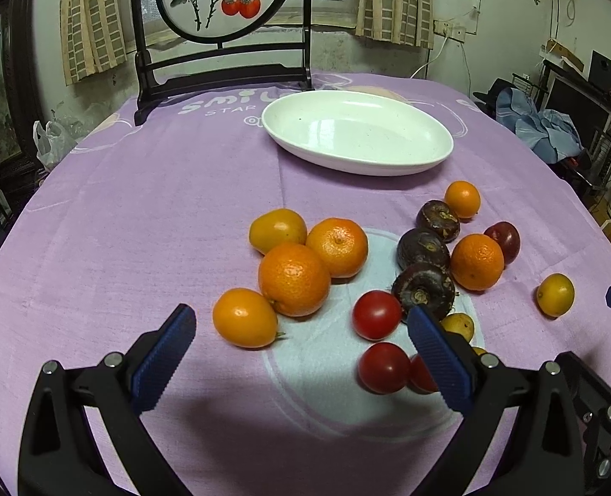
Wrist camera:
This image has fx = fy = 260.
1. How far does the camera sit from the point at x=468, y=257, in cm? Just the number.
16.2
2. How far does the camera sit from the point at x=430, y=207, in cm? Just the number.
21.2
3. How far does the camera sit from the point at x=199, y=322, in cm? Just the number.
15.9
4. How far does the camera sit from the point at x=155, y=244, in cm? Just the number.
19.9
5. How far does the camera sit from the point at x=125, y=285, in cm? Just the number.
17.0
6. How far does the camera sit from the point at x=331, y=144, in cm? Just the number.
30.9
